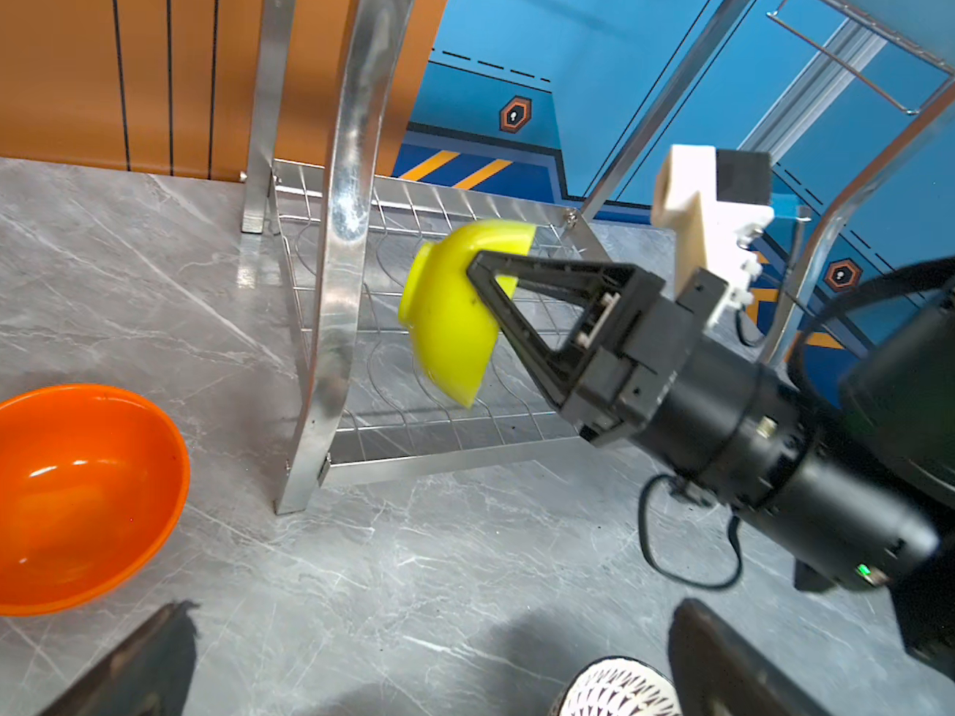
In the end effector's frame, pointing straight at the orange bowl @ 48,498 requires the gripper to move down.
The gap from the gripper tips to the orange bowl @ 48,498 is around 26.8 centimeters.
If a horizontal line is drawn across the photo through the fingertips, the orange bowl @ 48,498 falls above it.
